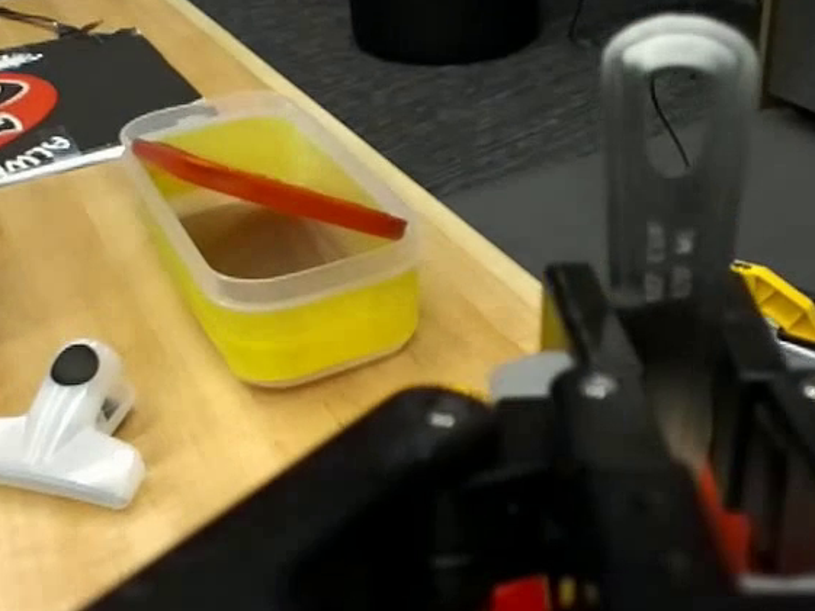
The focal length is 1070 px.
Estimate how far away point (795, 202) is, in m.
2.799
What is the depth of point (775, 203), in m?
2.803
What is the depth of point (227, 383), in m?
0.535
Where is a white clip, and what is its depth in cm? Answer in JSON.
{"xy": [50, 452], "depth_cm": 46.0}
